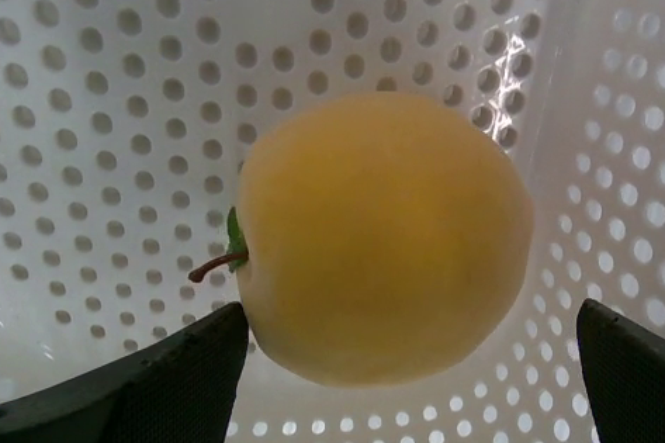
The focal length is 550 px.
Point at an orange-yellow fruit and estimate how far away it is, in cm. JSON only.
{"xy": [384, 236], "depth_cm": 12.1}
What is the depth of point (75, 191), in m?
0.17
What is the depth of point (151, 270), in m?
0.19
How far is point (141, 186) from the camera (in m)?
0.17
